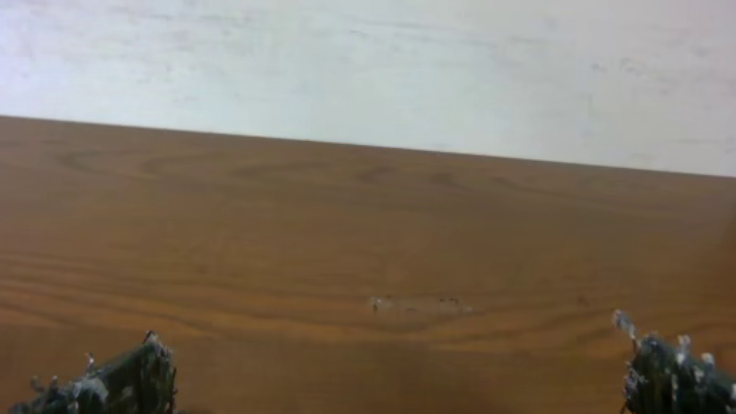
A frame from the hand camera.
Input: Not the pixel distance, the real one: how far is the spot at pixel (x=654, y=172) from the spot at pixel (x=577, y=177), in inches? Number only.
Output: 5.1
Input: Tell me the distance between the spot at pixel (x=699, y=13) and the spot at pixel (x=503, y=111). In inches, please. Number only.
Output: 9.8
Input: Check: the spot at pixel (x=221, y=167) nearer than 30 inches to camera? Answer yes or no.
Output: yes
Input: At what distance from the camera does the spot at pixel (x=577, y=177) appear, in inches? Number only.
Output: 23.0
Input: Give the depth of the spot at pixel (x=654, y=172) relative to the camera. In inches, please. Number only.
Output: 24.3
